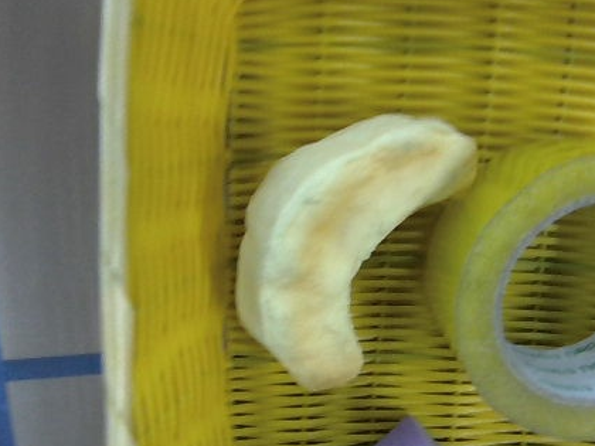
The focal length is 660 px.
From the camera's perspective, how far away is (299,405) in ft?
0.97

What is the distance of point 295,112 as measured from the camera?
27.0 centimetres

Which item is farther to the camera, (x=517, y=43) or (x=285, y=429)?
(x=285, y=429)

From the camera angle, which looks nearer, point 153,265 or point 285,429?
point 153,265

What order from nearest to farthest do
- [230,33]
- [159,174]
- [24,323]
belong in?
[159,174], [230,33], [24,323]

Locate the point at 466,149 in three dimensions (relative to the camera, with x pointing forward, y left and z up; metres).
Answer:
(0.253, -0.065, 0.028)

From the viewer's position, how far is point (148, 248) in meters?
0.23

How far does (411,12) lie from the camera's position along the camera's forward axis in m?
0.26

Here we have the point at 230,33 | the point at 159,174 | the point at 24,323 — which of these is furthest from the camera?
the point at 24,323

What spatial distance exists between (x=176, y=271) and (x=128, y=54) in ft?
0.26

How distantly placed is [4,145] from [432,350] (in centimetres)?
20.1

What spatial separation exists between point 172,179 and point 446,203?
115mm

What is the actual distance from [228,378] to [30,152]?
12.6cm

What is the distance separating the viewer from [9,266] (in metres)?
0.28

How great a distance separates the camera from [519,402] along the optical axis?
24.2 cm

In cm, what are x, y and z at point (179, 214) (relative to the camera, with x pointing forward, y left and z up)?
(24.3, 4.3, 0.3)

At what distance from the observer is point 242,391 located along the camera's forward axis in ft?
0.96

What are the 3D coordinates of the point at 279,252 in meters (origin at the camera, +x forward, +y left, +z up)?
(0.232, 0.006, -0.011)

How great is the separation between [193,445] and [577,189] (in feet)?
0.57

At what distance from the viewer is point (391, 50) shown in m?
0.27

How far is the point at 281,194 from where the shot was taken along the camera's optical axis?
0.23 m

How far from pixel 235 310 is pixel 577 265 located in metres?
0.15
